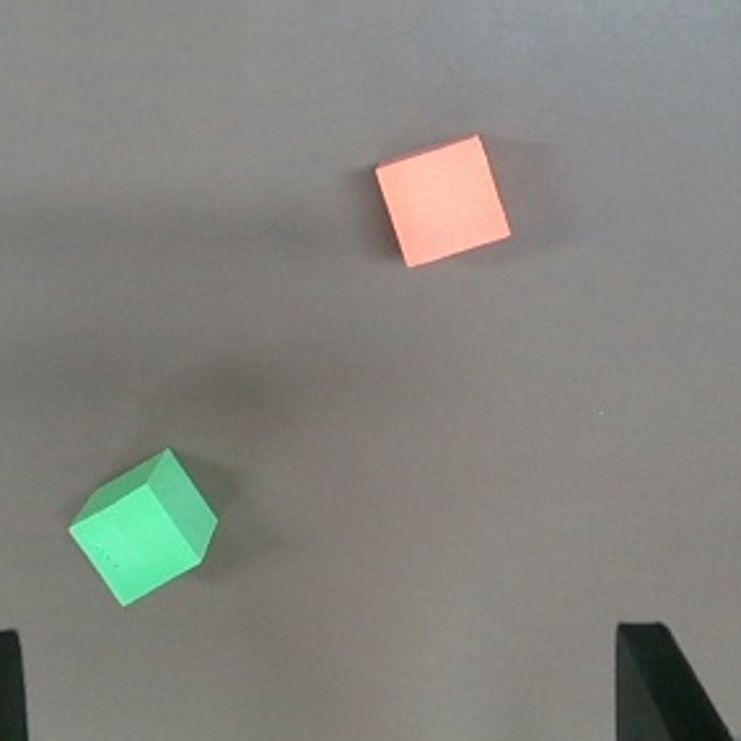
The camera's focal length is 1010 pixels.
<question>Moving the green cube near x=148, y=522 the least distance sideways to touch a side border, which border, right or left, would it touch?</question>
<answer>left</answer>
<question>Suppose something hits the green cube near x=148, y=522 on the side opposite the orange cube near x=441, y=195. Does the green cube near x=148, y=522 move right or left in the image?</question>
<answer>right</answer>
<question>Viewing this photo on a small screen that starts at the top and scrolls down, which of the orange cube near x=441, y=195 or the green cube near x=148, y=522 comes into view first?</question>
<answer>the orange cube</answer>
